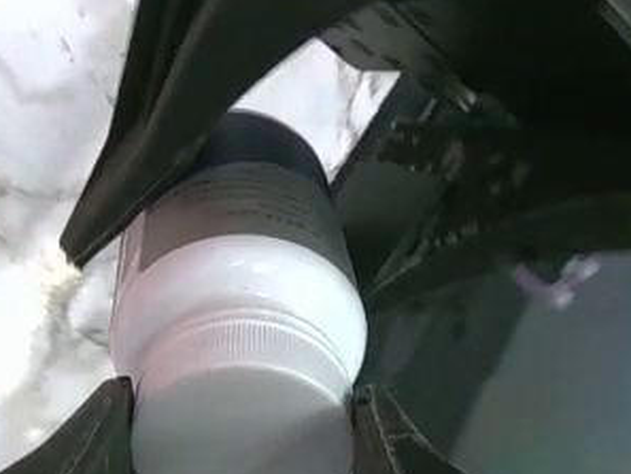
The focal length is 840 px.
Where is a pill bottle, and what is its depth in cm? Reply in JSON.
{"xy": [239, 334], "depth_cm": 13.9}
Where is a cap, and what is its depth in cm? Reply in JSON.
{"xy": [243, 430], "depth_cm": 13.7}
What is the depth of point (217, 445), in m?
0.139
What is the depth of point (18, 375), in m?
0.324
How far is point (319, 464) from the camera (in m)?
0.141
